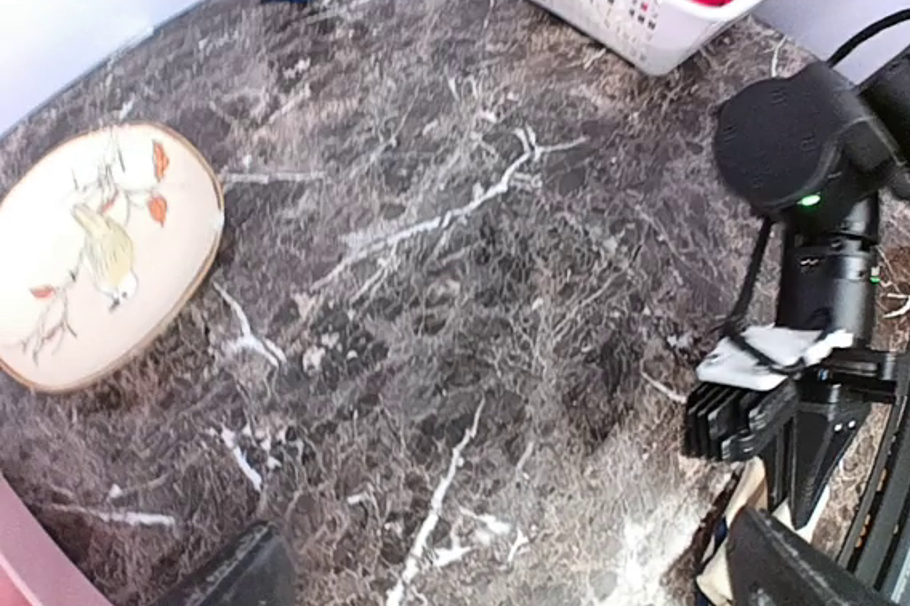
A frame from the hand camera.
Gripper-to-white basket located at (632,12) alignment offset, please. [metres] Right by 0.103 m, up by 0.107 m
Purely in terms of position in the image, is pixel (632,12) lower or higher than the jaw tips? Higher
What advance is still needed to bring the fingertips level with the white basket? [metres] 0.391 m
